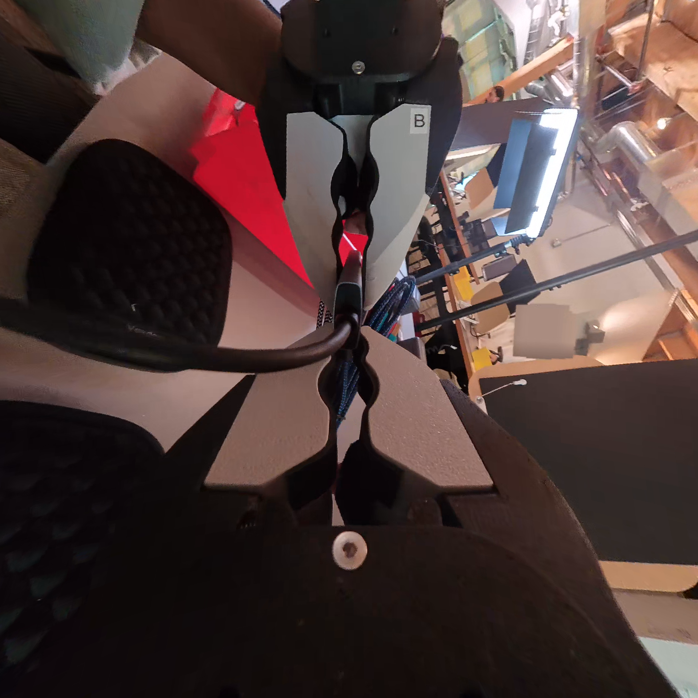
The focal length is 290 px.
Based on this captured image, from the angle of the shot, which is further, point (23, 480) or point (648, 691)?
point (23, 480)

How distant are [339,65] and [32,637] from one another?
29.1cm

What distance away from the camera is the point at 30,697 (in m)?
0.04

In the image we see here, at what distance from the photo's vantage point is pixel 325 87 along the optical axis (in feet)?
0.44

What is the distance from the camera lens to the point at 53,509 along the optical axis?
0.486 feet

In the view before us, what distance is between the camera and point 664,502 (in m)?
0.41

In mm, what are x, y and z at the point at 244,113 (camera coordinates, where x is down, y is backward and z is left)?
(-227, -282, 101)

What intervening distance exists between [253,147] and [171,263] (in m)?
0.13

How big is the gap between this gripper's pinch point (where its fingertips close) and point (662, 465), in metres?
0.57

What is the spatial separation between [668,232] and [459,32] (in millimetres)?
4410

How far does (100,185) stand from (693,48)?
18.078 feet

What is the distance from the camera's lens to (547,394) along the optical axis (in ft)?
1.71

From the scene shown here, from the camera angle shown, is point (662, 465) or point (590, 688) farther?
point (662, 465)

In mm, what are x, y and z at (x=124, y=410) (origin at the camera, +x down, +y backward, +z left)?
(42, -200, 153)

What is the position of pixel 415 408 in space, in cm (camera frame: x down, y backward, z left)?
(1.7, -8.4, -1.9)

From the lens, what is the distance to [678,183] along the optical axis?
2.79m

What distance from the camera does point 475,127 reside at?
1.01m

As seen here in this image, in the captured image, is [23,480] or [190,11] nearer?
[23,480]

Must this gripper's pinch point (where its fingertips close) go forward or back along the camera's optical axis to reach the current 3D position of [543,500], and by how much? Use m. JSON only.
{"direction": "back", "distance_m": 0.083}

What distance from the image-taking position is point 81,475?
160mm

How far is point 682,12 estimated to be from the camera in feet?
10.09

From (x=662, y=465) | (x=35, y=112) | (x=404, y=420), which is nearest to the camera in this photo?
(x=404, y=420)

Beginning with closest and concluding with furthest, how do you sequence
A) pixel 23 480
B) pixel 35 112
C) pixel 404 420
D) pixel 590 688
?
1. pixel 590 688
2. pixel 404 420
3. pixel 23 480
4. pixel 35 112

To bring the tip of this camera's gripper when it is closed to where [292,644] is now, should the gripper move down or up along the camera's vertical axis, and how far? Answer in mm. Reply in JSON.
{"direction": "down", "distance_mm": 49}

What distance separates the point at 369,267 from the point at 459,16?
702.8 centimetres

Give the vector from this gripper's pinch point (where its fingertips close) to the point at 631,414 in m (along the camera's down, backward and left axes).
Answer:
(0.114, -0.329, -0.457)

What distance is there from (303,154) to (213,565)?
5.89 inches
